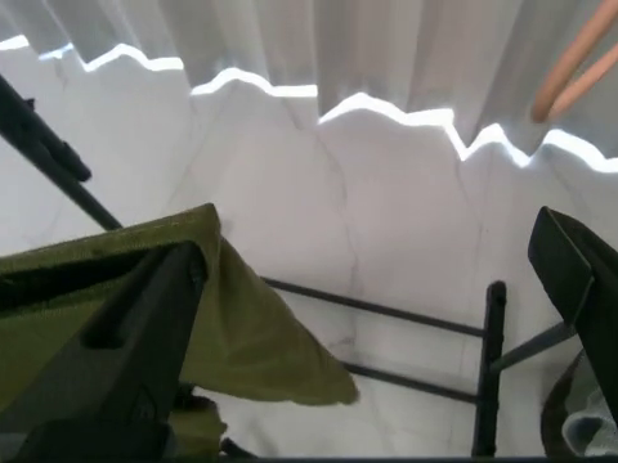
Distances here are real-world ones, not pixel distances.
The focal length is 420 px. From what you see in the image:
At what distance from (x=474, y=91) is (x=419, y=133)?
201 millimetres

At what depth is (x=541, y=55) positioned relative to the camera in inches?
34.05

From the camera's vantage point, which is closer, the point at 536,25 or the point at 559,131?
the point at 536,25

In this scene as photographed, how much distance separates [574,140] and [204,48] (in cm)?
104.8

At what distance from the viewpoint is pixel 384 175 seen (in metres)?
1.11

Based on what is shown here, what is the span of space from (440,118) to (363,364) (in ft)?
2.28

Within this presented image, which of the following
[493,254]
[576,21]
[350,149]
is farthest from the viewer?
[350,149]

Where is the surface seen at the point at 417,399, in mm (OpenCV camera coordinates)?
(230, 354, 856)

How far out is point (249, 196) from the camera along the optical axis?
1121 millimetres

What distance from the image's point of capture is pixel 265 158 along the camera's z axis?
1.17m

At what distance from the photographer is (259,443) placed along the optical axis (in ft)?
2.81

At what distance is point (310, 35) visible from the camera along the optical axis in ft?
3.50

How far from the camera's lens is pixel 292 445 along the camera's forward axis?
2.770 ft

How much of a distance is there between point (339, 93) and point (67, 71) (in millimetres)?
887

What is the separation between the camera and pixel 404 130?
1166 mm

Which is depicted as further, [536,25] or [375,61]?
[375,61]

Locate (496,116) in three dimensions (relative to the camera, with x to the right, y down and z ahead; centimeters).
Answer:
(48.8, -30.1, 103.6)

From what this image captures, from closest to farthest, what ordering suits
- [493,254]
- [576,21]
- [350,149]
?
1. [576,21]
2. [493,254]
3. [350,149]

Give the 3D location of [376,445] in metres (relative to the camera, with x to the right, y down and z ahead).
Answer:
(0.137, 0.432, 0.824)

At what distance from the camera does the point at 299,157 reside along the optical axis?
1.16 m

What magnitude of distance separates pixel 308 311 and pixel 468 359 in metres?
0.37

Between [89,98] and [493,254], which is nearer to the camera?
[493,254]

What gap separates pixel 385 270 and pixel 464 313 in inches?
8.07
